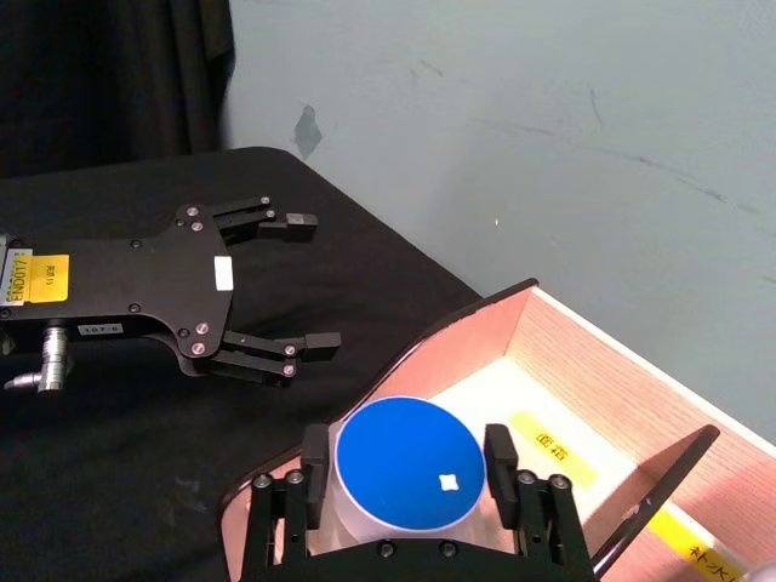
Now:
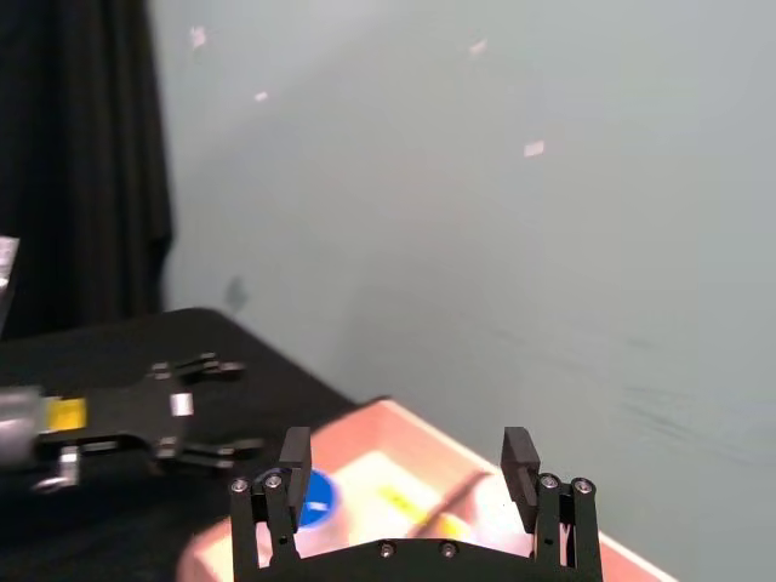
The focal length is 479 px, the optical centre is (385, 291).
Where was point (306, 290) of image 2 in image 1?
[398, 123]
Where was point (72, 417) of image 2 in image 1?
[53, 284]
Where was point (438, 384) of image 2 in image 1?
[583, 264]
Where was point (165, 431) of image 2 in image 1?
[196, 313]
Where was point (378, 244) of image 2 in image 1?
[518, 48]
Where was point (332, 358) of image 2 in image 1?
[428, 217]
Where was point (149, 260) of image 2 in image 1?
[205, 85]
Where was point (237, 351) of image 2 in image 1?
[306, 201]
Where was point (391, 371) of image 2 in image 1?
[511, 240]
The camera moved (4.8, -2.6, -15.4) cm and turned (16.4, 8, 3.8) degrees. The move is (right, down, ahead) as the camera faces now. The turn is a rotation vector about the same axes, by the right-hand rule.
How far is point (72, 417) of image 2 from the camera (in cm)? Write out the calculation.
Same point in image 1: (53, 284)
Lens distortion: small
Without the rotation = (53, 284) rotated by (-16.4, -8, -3.8) degrees = (-72, 461)
Shift in x = -72 - 72 = -144 px
Pixels from centre = -72 - 385 = -457 px
Depth = (focal length * move right - pixels from centre * move ahead) / shift = (479 * 4.8 - (-457) * (-15.4)) / (-144) = (2299.2 - 7037.8) / (-144) = -4738.6 / (-144) = 32.9 cm
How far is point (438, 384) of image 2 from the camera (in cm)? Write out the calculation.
Same point in image 1: (583, 264)
Lens distortion: small
Without the rotation = (583, 264) rotated by (-16.4, -8, -3.8) degrees = (514, 390)
Shift in x = 514 - 438 = 76 px
Pixels from centre = 514 - 385 = 129 px
Depth = (focal length * move right - pixels from centre * move ahead) / shift = (479 * 4.8 - 129 * (-15.4)) / 76 = (2299.2 - (-1986.6)) / 76 = 4285.8 / 76 = 56.4 cm
